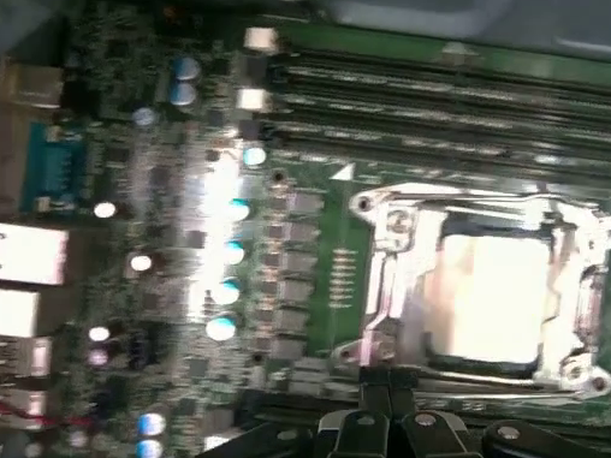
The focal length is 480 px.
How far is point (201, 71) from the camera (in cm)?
16.9
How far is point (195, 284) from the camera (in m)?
0.174
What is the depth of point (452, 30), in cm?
17.3
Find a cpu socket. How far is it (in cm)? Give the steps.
Position in the image: (485, 289)
Edge pixels: (368, 278), (600, 305)
Apparent size = √((600 − 368)² + (305 − 278)²) = 234 px
Physical size ≈ 8.6 cm
Distance = focal length × physical size / apparent size = 480 × 8.6 / 234 = 17.6 cm
